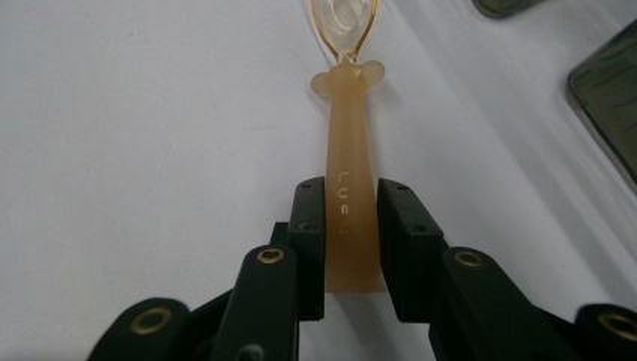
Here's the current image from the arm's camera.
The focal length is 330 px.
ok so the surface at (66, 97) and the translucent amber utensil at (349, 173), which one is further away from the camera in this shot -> The surface at (66, 97).
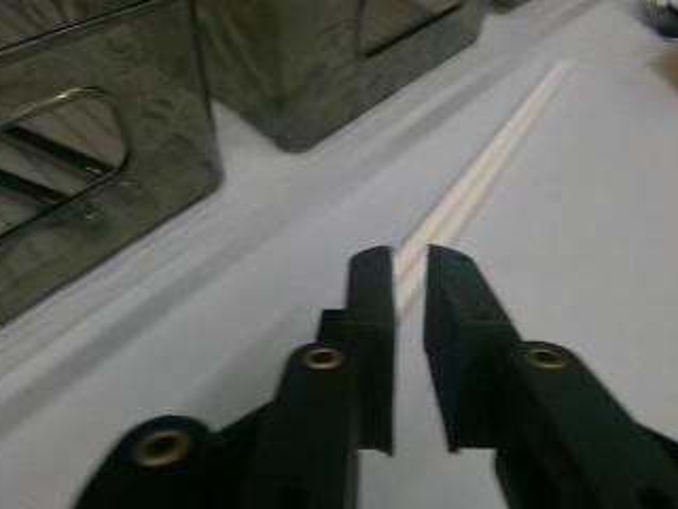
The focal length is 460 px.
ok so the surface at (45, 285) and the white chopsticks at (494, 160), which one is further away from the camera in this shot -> The white chopsticks at (494, 160).
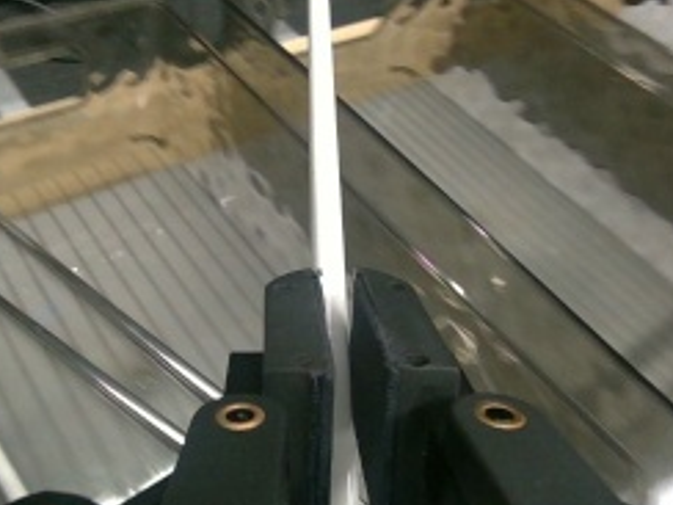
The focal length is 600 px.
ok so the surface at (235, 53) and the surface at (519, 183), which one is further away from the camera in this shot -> The surface at (519, 183).
